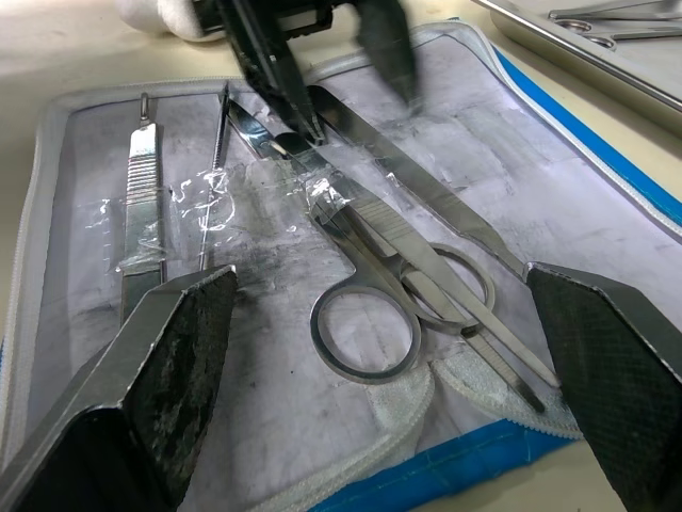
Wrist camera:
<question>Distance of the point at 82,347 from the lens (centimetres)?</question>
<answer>It's 9.3 centimetres away.</answer>
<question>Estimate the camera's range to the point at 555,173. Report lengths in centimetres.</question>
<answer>13.3 centimetres, roughly.</answer>
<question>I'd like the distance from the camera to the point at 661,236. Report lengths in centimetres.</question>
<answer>It's about 11.4 centimetres away.</answer>
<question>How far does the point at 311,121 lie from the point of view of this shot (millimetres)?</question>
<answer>Roughly 138 millimetres.</answer>
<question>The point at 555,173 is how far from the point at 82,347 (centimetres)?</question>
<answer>Close to 14.2 centimetres.</answer>
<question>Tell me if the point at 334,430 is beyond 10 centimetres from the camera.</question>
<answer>No.</answer>
